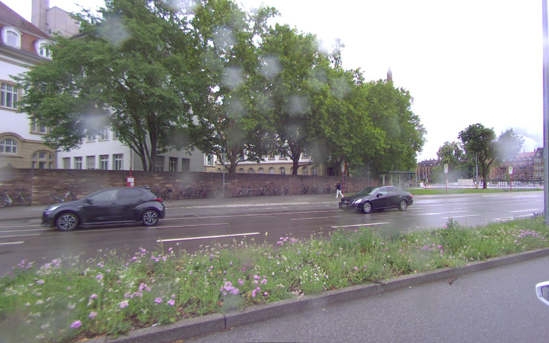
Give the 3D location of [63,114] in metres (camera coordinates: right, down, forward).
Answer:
(-11.73, -3.14, 15.51)

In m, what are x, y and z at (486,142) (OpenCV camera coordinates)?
(35.27, -5.04, 47.39)

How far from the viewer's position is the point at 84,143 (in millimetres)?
31399

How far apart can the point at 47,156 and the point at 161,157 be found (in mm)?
14416

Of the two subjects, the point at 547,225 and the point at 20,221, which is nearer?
the point at 547,225

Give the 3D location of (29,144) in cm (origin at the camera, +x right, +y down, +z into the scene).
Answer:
(-2783, -312, 3170)

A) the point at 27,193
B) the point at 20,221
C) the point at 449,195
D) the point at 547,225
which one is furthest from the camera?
the point at 449,195

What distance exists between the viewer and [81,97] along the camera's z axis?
17212mm

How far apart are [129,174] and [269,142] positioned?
18706 millimetres

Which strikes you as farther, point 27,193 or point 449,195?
point 449,195

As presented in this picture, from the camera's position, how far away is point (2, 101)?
33172mm

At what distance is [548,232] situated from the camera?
687 cm

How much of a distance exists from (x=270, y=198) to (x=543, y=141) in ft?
57.4

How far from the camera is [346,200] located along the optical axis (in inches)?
629

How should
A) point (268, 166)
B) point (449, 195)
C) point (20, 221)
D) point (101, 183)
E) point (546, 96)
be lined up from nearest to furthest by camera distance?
point (546, 96) → point (20, 221) → point (101, 183) → point (449, 195) → point (268, 166)

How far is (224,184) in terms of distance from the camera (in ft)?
84.8

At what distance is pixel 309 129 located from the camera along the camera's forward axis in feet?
80.6

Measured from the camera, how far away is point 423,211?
14787 millimetres

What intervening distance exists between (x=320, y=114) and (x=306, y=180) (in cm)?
1127

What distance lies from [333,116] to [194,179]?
13.6 meters

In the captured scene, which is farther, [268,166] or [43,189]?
[268,166]

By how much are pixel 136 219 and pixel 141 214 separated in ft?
0.80

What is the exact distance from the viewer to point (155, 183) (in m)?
22.0
